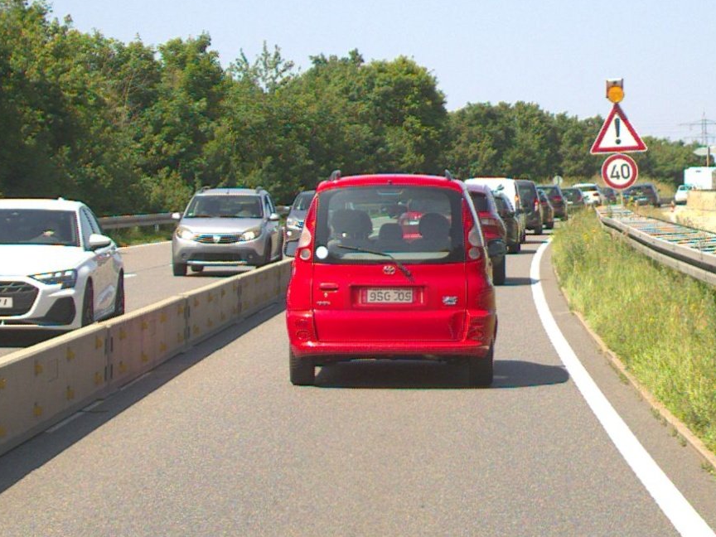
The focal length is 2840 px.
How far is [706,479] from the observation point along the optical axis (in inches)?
598

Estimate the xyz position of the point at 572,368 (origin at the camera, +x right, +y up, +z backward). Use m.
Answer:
(1.86, -0.86, -24.59)

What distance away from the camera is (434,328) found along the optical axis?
21.5 meters

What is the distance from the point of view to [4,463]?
15.4 meters

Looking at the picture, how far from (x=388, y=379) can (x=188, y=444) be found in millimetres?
5908

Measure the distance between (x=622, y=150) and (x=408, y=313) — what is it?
37446mm

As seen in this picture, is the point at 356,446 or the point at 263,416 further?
the point at 263,416

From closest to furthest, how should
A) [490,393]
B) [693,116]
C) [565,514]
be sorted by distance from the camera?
[565,514], [490,393], [693,116]

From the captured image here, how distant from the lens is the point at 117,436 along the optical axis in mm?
17699

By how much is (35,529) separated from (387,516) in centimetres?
169

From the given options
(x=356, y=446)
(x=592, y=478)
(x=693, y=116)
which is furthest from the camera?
(x=693, y=116)

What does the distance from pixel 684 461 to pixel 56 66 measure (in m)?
62.7

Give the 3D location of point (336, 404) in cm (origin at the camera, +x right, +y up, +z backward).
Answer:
(-16, -96, -2017)

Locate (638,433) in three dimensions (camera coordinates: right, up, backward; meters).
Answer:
(1.77, -1.04, -17.93)

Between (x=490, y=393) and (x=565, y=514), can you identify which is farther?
(x=490, y=393)

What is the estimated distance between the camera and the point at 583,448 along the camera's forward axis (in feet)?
55.8

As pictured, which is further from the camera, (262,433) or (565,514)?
(262,433)

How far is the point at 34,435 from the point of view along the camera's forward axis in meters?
15.8

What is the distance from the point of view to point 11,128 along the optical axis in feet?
243

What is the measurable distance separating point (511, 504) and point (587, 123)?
147 ft

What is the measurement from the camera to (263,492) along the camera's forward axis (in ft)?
47.1

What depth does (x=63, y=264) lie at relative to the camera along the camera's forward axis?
94.5 feet

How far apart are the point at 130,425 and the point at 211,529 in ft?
18.1
